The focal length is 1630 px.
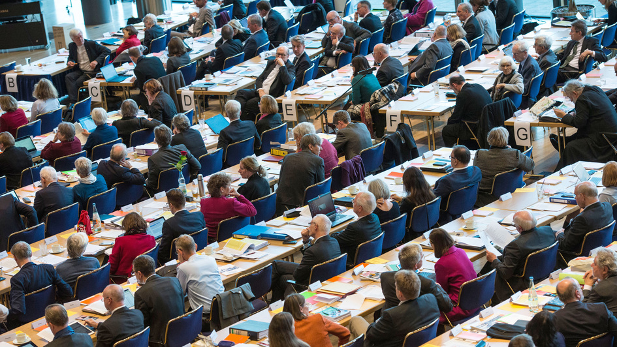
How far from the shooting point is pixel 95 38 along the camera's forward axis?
130 feet

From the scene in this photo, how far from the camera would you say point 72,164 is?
20.4 metres

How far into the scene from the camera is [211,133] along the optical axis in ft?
70.7

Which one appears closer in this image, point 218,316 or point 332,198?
point 218,316

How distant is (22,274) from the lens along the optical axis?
531 inches

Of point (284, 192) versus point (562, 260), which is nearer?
point (562, 260)

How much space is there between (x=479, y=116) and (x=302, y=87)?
4431mm

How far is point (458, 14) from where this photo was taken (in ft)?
89.2

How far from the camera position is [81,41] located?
29312 mm

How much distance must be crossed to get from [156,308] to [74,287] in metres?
1.97

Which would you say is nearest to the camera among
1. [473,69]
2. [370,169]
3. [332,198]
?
[332,198]

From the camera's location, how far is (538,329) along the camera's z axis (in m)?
9.87

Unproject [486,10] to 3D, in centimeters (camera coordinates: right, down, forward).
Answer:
(300, -275, 2744)

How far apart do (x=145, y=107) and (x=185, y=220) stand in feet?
38.2

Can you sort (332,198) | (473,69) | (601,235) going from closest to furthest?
1. (601,235)
2. (332,198)
3. (473,69)

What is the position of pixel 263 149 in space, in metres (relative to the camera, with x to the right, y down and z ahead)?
(-0.58, -0.31, 21.16)

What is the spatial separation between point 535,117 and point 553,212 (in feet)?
15.9

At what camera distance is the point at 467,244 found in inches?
543

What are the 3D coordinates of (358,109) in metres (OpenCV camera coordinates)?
(0.68, -0.88, 22.47)

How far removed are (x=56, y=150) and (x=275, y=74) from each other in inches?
193

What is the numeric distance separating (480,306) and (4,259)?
490 cm

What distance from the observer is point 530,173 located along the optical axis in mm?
19531

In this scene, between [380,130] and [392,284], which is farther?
[380,130]
